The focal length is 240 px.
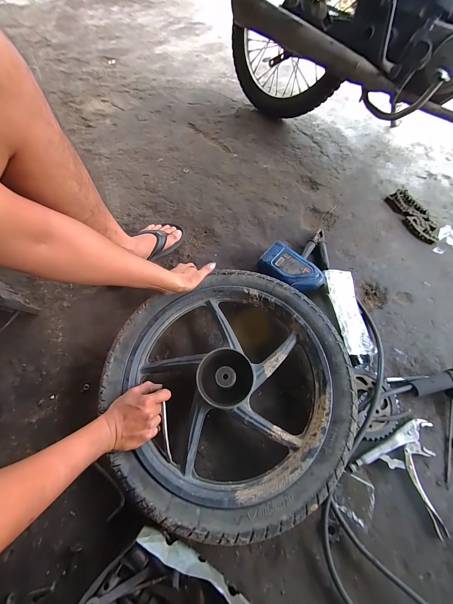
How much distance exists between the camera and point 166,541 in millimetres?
420

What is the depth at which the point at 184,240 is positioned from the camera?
79.2 cm

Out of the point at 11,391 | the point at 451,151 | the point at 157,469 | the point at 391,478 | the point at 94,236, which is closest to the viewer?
the point at 94,236

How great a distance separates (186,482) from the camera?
460 mm

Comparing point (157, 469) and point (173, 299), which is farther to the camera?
point (173, 299)

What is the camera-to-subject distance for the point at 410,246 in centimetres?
80.9

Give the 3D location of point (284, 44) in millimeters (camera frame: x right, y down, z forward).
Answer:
(210, -936, 866)

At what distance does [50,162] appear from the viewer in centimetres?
30.9

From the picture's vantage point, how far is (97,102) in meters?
1.15

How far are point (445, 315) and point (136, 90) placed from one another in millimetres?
1654

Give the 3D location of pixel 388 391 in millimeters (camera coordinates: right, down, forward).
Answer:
(393, 216, 578)

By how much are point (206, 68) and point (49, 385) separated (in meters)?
1.71

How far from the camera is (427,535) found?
1.565 ft

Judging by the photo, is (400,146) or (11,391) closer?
(11,391)

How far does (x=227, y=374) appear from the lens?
0.53 metres

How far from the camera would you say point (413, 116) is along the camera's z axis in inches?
41.71

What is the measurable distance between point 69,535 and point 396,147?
1.63 m

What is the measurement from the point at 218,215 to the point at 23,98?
62.8 centimetres

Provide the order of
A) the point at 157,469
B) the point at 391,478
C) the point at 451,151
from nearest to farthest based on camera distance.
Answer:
the point at 157,469 < the point at 391,478 < the point at 451,151

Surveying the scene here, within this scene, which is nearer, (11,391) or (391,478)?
(391,478)

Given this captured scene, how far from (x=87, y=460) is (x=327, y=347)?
50.7cm

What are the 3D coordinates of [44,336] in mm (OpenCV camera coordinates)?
(-483, 92, 631)

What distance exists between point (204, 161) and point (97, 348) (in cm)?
82.1
